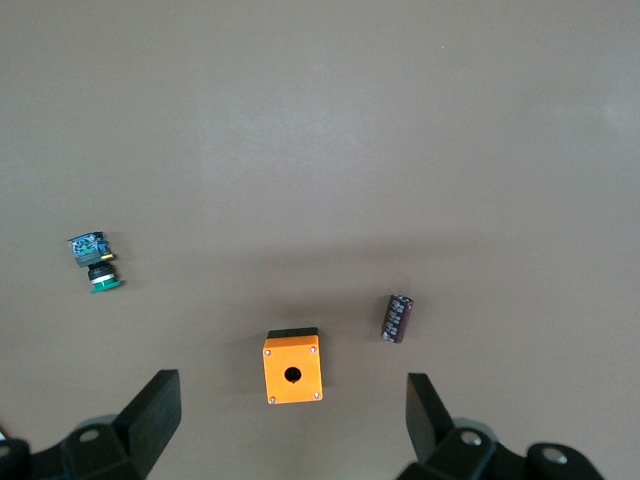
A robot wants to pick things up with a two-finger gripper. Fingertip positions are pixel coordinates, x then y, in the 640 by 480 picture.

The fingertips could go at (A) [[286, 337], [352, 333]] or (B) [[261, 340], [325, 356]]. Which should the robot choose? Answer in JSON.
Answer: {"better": "B", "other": "finger_hits_object"}

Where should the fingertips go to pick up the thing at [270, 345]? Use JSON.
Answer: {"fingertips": [[261, 366], [326, 361]]}

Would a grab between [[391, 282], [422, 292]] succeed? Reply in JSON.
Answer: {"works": false, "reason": "misses"}

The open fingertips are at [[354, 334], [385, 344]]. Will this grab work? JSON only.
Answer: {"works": false, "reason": "slips"}

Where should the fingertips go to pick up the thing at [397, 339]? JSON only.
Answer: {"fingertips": [[380, 312], [411, 320]]}

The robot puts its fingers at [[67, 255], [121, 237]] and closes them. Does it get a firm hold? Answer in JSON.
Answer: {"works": true}

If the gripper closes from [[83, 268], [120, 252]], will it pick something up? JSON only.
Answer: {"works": true}

